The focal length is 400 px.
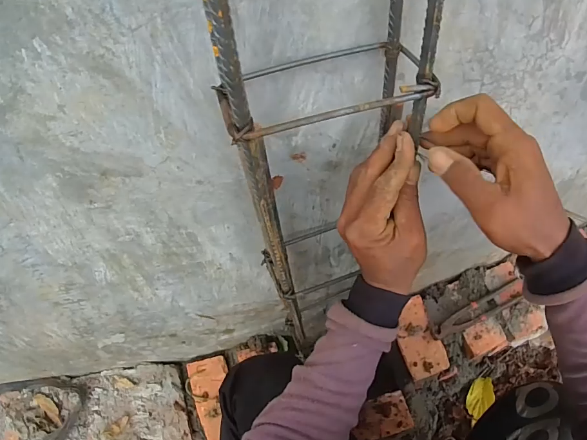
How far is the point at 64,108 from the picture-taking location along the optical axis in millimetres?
268

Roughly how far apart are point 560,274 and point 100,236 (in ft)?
1.419

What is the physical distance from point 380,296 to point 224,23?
254mm

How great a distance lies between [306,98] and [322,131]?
0.148 feet

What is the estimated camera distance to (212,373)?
2.277 ft

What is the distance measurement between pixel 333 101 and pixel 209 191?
0.150 metres

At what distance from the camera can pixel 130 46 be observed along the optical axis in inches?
9.74

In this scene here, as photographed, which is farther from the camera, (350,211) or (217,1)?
(350,211)

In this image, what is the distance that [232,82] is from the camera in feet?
0.676

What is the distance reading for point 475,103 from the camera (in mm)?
250

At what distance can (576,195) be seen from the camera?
63.2 cm

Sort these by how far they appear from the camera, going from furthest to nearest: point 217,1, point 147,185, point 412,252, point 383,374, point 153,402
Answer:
point 383,374 > point 153,402 > point 147,185 > point 412,252 > point 217,1

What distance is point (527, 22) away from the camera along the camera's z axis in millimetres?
295

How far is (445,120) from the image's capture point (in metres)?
0.274

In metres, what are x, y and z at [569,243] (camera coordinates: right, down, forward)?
(0.194, 0.018, 0.232)

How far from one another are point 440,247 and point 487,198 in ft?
1.457

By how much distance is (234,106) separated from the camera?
0.222 m

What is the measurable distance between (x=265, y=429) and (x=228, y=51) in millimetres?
323

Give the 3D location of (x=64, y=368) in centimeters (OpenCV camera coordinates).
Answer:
(-45.7, 29.0, 64.5)

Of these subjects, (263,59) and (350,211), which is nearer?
(263,59)

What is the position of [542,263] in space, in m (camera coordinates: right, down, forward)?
(0.175, 0.033, 0.240)

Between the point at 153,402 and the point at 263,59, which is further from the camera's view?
the point at 153,402

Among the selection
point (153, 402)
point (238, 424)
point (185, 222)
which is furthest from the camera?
point (153, 402)
